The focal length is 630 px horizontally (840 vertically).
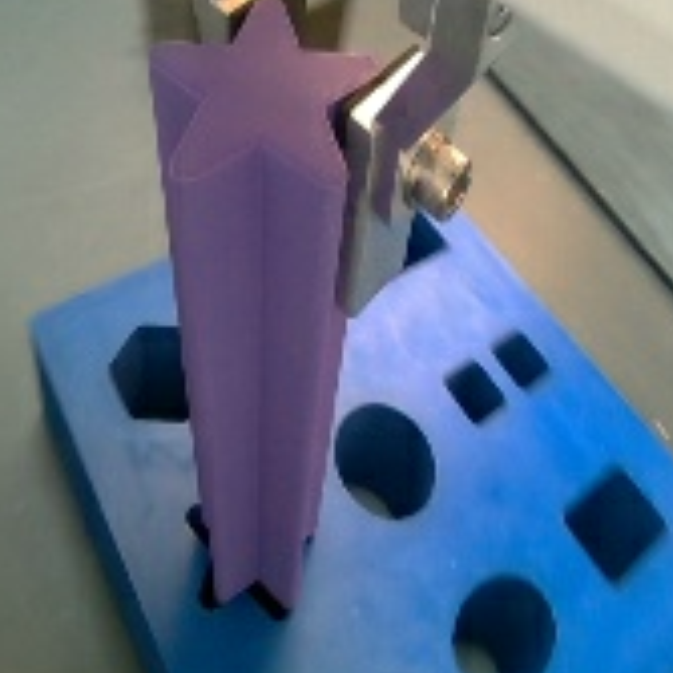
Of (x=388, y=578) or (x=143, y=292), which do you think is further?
(x=143, y=292)

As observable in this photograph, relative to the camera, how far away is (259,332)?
0.154 meters

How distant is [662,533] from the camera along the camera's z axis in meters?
0.280

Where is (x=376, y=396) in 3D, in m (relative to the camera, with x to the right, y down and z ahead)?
(0.017, 0.020, 0.279)

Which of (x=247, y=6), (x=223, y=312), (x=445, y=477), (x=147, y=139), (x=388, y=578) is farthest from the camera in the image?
(x=147, y=139)

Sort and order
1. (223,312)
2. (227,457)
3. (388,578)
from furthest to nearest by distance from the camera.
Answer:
(388,578)
(227,457)
(223,312)

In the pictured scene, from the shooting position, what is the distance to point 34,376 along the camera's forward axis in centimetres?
30.0

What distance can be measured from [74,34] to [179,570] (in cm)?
36.7

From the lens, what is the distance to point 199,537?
0.234m

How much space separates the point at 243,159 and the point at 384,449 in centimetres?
19.0

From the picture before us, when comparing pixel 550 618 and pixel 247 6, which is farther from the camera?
pixel 550 618

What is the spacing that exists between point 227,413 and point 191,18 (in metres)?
0.379

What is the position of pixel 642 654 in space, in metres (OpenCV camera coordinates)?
(0.113, 0.089, 0.245)

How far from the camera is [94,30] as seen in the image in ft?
1.534

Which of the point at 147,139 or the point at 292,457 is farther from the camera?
the point at 147,139

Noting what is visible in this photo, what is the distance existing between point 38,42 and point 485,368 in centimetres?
36.6

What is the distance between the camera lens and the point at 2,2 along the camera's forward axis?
1.515 feet

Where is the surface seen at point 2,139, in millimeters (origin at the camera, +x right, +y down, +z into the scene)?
(-214, -95, 383)

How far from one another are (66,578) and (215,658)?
3.50 inches

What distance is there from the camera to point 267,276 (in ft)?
0.464

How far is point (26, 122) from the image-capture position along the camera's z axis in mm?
395

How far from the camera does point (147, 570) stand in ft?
0.702

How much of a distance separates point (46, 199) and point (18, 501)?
15.7 centimetres
